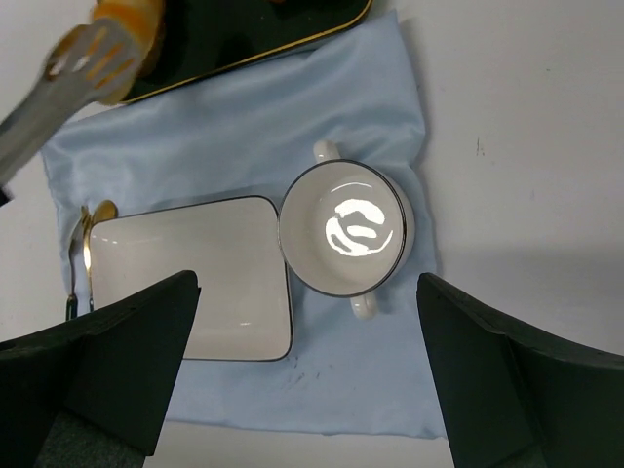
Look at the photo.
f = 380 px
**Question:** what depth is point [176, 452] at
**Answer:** Depth: 43.1 cm.

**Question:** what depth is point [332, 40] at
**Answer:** Depth: 32.8 cm.

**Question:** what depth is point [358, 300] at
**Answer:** Depth: 29.7 cm.

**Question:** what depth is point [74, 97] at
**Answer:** Depth: 28.6 cm.

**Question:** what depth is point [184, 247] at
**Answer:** Depth: 39.7 cm.

